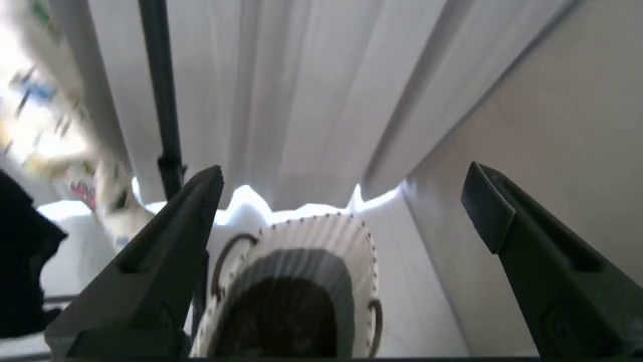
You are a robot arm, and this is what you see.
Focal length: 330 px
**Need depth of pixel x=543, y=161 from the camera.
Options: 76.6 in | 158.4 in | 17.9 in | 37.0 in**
37.0 in

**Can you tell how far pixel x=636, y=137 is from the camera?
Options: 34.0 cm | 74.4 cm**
74.4 cm

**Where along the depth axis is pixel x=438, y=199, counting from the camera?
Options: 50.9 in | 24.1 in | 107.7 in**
50.9 in

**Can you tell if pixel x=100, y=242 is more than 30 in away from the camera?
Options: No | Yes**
Yes

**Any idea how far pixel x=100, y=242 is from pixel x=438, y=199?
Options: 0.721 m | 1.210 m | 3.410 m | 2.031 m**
1.210 m

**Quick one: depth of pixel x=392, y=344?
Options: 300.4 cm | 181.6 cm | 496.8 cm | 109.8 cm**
109.8 cm

